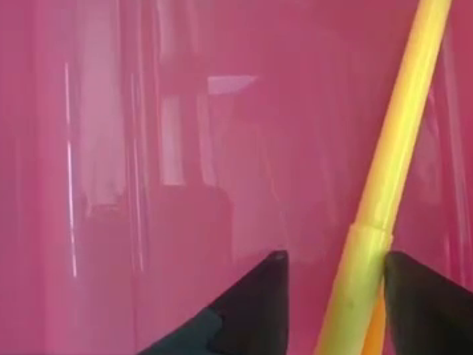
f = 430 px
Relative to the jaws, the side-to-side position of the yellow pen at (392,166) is 1.7cm to the right.
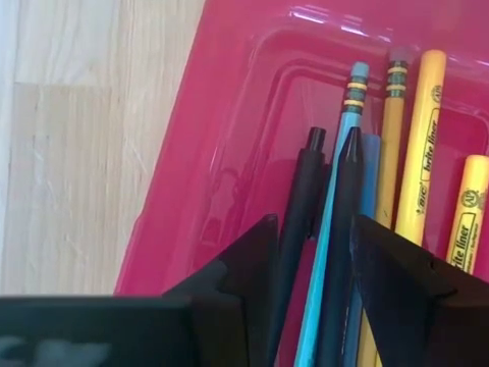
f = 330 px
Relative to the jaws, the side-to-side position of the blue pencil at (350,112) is 1.7cm to the right.
